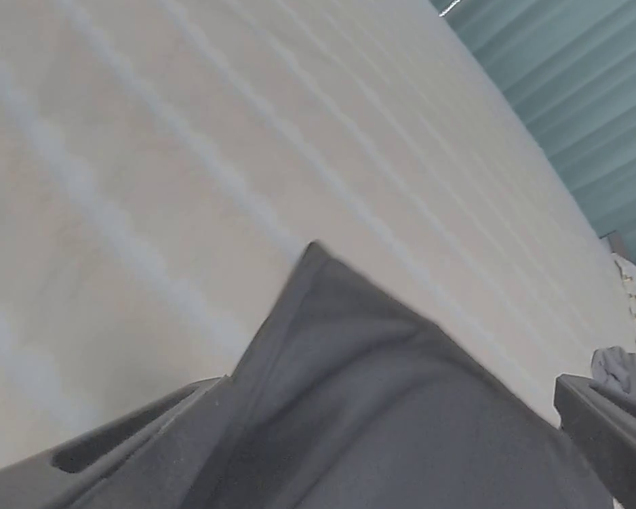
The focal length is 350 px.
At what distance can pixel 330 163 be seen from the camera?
304mm

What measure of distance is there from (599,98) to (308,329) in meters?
1.548

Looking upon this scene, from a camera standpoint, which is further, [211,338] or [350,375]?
[350,375]

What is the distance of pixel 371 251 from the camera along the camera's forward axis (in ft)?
0.956

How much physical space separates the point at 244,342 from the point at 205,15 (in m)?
0.284

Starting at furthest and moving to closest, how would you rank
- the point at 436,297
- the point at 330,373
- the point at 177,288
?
the point at 436,297 > the point at 330,373 > the point at 177,288

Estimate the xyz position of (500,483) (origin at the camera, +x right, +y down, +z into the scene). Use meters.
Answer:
(0.152, 0.213, 0.262)

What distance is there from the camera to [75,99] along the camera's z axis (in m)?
0.187

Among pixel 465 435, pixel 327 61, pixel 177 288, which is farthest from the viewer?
pixel 327 61

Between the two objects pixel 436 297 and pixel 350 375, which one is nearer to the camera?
pixel 350 375

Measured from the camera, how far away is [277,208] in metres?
0.252

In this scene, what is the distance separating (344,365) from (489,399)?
0.570ft

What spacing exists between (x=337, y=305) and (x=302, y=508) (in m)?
0.128

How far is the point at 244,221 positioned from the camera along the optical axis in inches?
9.14

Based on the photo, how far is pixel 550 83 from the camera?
3.654 feet

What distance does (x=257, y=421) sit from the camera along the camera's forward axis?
183 millimetres

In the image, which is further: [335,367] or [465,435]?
[465,435]

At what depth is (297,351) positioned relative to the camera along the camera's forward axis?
0.213 meters

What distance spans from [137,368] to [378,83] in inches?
16.44

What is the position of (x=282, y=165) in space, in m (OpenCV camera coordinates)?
(-0.029, -0.068, 0.270)

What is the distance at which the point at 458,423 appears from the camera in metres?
0.265

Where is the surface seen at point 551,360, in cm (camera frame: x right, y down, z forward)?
(31.7, 15.9, 41.7)

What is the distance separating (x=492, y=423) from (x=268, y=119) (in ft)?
1.102
